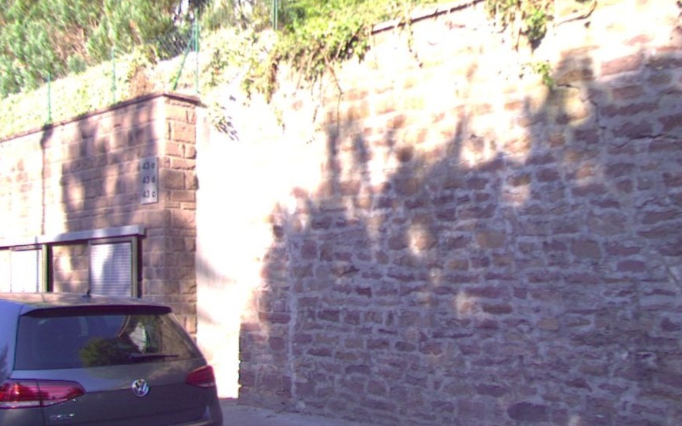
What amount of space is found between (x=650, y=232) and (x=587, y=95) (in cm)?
115

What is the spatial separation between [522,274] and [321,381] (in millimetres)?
2663

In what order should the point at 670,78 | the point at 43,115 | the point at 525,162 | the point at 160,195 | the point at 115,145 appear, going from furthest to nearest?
the point at 43,115 > the point at 115,145 > the point at 160,195 > the point at 525,162 > the point at 670,78

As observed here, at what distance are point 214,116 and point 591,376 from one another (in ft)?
22.0

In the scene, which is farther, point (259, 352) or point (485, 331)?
point (259, 352)

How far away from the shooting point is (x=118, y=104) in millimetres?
10969

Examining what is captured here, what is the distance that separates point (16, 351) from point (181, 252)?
586 centimetres

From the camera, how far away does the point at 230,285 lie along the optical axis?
10956 millimetres

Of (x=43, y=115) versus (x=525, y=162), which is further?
(x=43, y=115)

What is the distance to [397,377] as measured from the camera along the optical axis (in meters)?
7.21

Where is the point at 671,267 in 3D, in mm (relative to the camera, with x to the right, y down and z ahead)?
(2393, 380, 5435)

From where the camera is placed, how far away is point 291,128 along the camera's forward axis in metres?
8.24

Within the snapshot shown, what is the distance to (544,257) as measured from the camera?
6.19 metres

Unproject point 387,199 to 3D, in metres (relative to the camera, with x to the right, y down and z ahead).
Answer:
(0.45, -0.12, 7.29)

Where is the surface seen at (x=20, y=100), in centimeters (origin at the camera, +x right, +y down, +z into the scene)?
(-644, -218, 1596)

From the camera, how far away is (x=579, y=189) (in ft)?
19.6

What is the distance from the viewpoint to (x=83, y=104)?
13.7 meters

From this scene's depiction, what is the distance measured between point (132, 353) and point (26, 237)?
883 cm

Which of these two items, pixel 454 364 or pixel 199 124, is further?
pixel 199 124

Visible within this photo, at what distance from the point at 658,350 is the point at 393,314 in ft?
8.34

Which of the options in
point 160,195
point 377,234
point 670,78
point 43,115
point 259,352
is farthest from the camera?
point 43,115

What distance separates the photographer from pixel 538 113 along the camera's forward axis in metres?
6.22

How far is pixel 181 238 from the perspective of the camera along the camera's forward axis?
34.0ft
